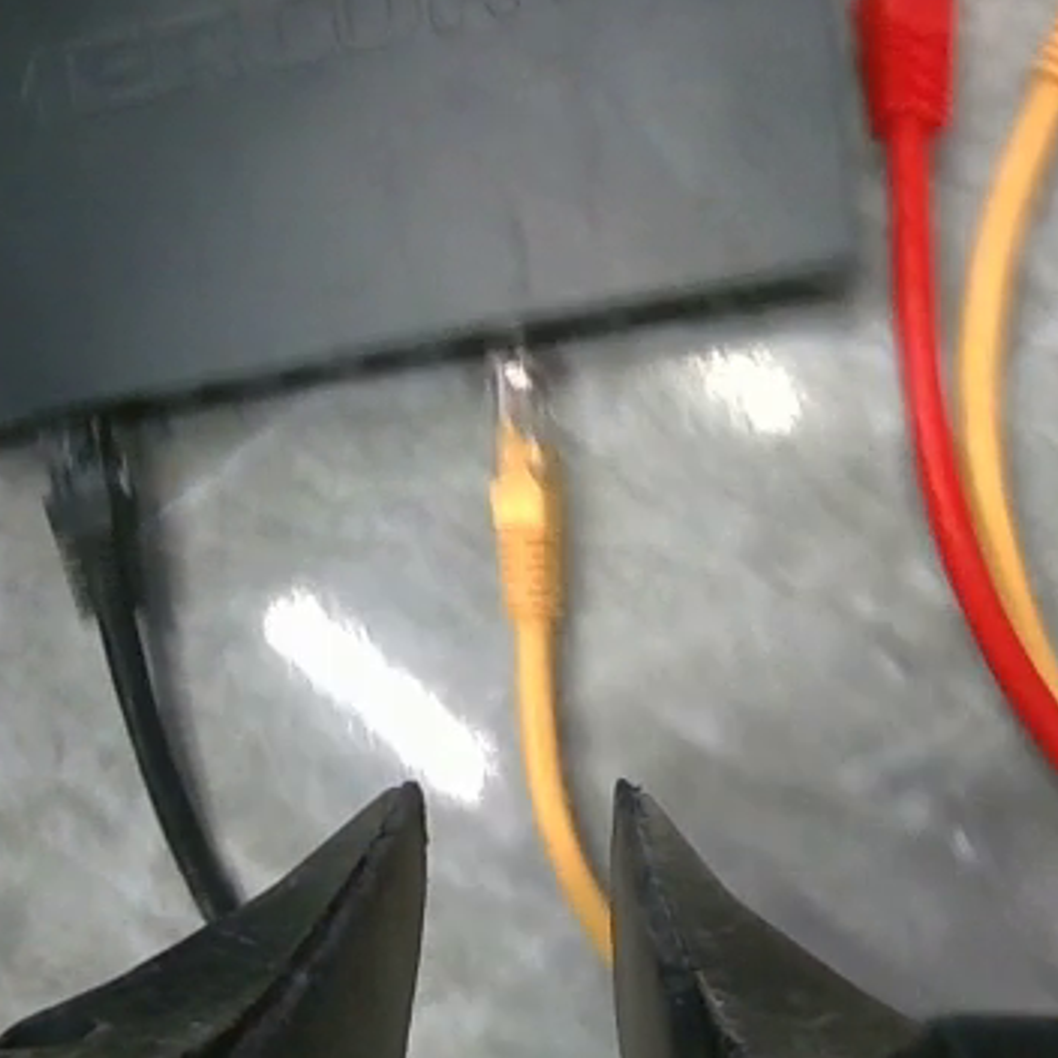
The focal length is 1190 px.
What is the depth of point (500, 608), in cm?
20.5
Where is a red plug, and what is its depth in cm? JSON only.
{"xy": [903, 10], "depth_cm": 17.2}
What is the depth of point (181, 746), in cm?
21.8
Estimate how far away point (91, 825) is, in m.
0.223
